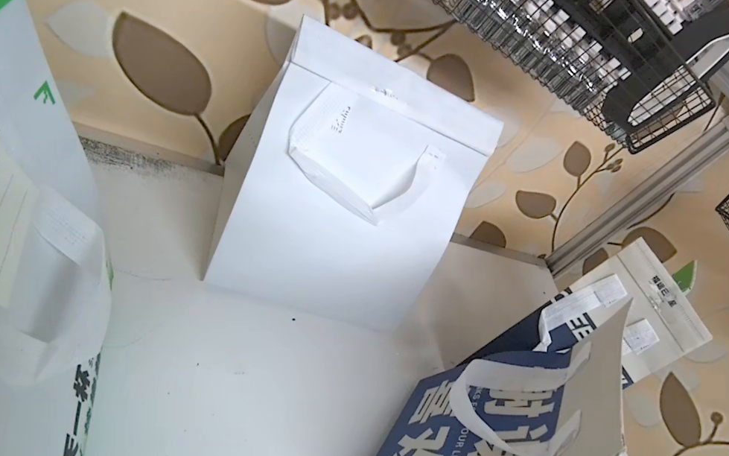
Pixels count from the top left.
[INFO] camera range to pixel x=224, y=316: 50 centimeters
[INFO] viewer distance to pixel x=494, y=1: 36 centimeters
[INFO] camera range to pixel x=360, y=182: 50 centimeters
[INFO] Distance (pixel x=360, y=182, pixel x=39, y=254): 28 centimeters
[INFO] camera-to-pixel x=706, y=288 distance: 76 centimeters
